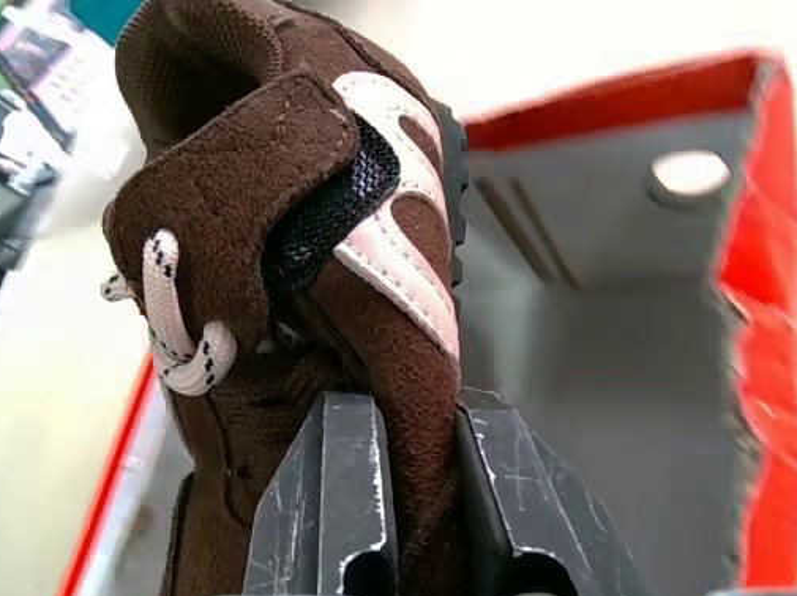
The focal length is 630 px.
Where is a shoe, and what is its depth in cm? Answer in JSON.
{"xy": [273, 238], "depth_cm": 9.0}
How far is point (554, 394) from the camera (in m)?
0.188
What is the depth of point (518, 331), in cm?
20.4
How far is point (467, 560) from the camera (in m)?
0.077
